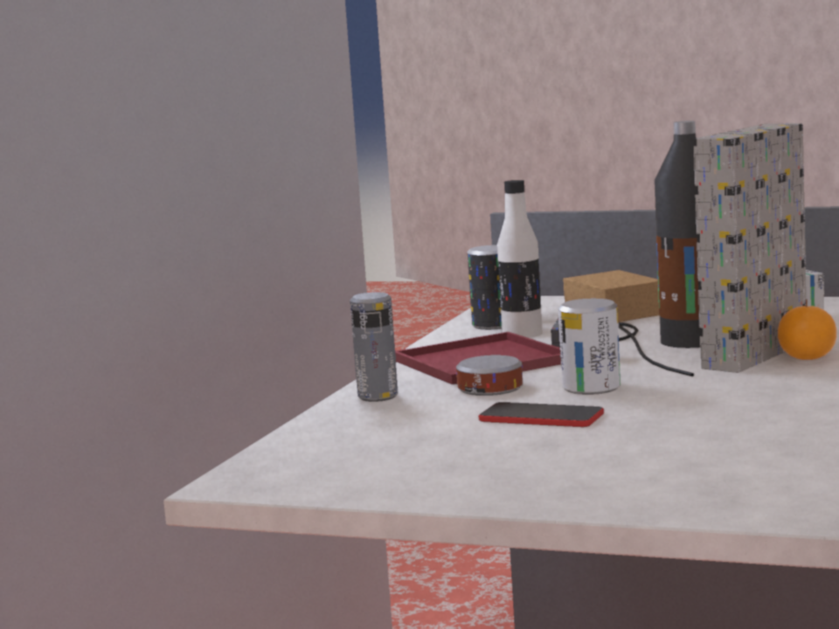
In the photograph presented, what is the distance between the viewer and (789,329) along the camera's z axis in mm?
1988

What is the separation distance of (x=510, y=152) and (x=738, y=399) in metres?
4.512

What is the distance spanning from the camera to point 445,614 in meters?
3.157

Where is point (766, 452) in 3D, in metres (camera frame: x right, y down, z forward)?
(0.370, 0.147, 1.626)

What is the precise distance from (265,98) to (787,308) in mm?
845

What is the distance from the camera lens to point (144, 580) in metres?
2.014

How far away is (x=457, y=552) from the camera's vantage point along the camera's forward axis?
11.523 feet

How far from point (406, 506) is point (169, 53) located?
829 mm

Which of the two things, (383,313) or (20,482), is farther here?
(383,313)

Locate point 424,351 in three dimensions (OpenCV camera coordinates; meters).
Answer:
(0.007, 0.053, 2.186)

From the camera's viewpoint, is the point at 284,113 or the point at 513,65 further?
the point at 513,65

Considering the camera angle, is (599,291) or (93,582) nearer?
(93,582)

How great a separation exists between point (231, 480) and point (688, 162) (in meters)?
0.814

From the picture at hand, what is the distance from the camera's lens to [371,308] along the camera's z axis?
6.306ft

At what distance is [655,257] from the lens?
2555mm

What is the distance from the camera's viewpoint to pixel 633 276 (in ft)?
7.859

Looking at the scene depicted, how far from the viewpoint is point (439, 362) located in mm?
2127
